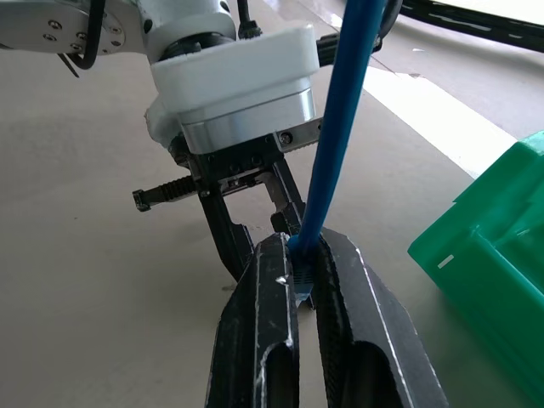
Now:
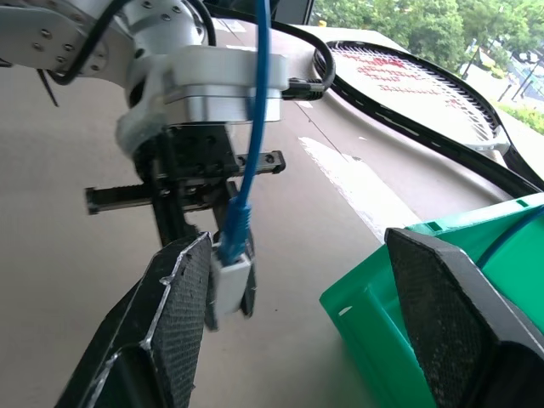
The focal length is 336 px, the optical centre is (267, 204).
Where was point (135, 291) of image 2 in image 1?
on the gripper
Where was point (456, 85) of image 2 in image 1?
out of view
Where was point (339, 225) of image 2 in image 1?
[407, 157]
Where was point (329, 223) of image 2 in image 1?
[394, 157]
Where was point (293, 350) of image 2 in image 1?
hidden
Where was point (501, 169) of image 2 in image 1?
out of view
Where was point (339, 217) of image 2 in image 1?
[405, 147]
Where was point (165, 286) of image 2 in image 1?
on the gripper
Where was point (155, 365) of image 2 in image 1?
on the gripper
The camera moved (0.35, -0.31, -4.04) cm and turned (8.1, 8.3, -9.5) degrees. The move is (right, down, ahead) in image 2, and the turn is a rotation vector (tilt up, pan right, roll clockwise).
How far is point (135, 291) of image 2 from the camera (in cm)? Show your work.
In image 1: it moves with the camera, so can't triangulate
Depth by eye ≈ 6.8 cm
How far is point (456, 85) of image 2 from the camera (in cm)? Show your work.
In image 1: out of view, so can't triangulate
Depth by eye ≈ 62.7 cm
